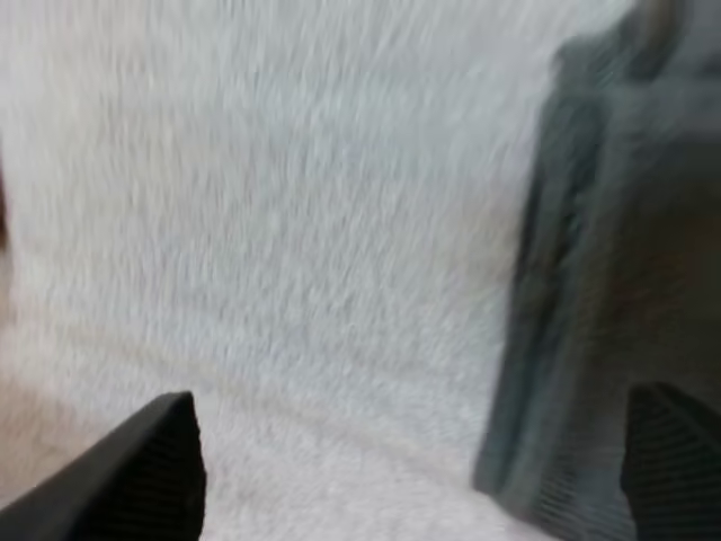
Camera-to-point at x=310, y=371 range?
Approximately 27.7 cm.
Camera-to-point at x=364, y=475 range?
Approximately 27.1 cm.
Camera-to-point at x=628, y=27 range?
Approximately 19.6 cm.
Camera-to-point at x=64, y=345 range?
Approximately 35.3 cm.
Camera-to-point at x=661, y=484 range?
Approximately 9.6 cm.
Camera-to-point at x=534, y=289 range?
Approximately 22.1 cm.
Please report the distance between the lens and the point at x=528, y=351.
22.7 cm from the camera.
